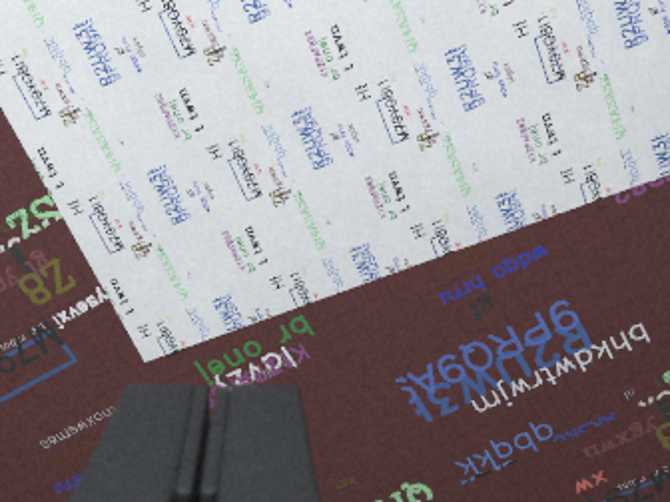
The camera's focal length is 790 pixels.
The point at (423, 379) is at a depth of 40.2 cm.
The distance between the lens and the point at (435, 242) is 37.0 cm.
Depth comparison of the point at (182, 32) and the point at (661, 395): the farther is the point at (661, 395).
The distance between the camera and the point at (653, 158) comes out to 35.5 cm.
The distance between the lens and the point at (36, 246) is 36.5 cm.
Measured from the camera, the point at (238, 250) is 36.9 cm away.
